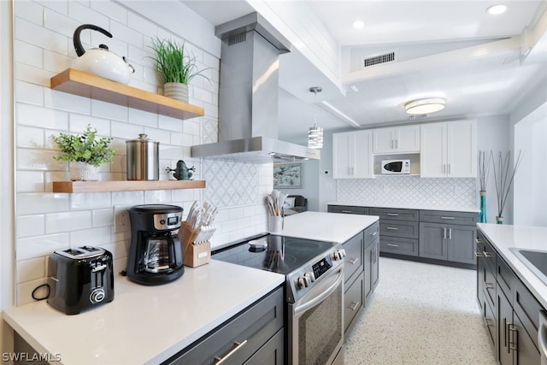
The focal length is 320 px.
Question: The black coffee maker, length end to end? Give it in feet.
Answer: 1.0 feet

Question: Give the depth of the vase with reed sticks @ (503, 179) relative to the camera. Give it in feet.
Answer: 13.0 feet

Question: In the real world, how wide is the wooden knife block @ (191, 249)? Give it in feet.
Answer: 0.4 feet

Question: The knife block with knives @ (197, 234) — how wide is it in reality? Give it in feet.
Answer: 0.5 feet

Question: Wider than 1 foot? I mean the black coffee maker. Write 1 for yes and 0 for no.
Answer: 0

